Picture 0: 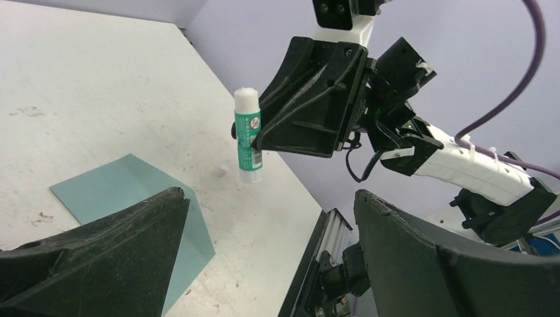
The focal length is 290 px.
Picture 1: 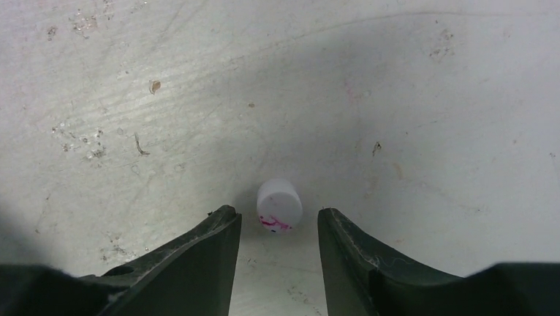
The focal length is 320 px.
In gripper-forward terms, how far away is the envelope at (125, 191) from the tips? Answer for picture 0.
6.0 inches

